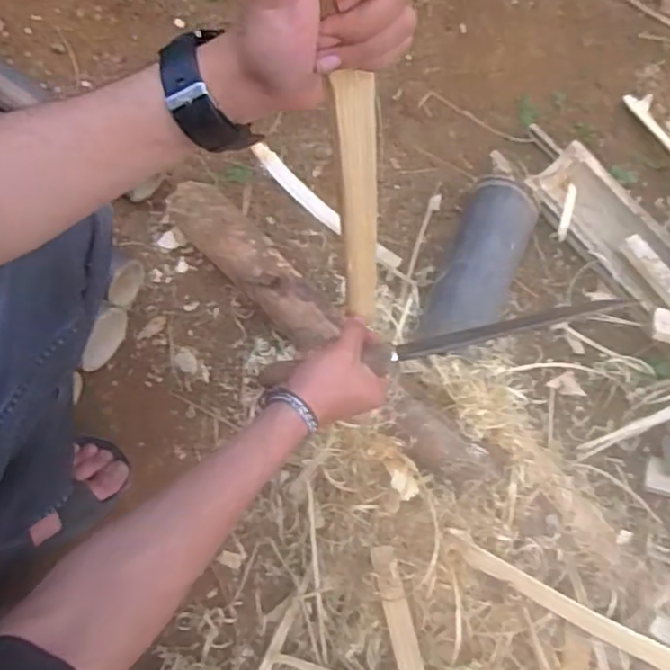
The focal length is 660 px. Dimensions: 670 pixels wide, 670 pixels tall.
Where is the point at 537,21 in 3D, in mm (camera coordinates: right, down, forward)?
(305, -474, 1001)

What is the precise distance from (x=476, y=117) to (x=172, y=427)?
23.48 inches

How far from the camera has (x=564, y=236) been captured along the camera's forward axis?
2.852 ft

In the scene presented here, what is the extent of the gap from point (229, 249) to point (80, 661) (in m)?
0.496

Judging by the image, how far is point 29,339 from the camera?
45.5 centimetres

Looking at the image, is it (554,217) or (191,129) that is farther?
(554,217)

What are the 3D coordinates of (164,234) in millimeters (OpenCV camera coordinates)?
(-221, -130, 848)

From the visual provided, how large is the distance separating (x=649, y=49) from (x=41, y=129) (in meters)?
0.930

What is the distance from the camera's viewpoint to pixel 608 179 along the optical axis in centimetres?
86.5

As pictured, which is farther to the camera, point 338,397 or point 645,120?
point 645,120

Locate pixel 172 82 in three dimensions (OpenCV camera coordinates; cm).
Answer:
(-8.4, -13.1, 34.0)

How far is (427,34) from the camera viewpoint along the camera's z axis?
0.991m

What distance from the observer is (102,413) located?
770mm

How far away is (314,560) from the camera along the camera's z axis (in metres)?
0.714

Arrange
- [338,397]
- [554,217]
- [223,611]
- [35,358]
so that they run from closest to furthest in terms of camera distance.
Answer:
1. [35,358]
2. [338,397]
3. [223,611]
4. [554,217]

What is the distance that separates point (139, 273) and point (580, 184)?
582 mm

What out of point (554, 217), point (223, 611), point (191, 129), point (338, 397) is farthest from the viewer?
point (554, 217)

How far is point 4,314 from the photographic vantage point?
1.442 ft

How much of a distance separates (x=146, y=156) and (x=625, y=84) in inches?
32.91

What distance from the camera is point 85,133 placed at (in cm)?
35.3

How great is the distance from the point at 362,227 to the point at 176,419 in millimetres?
392

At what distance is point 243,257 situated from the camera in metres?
0.789

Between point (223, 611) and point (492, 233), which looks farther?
point (492, 233)
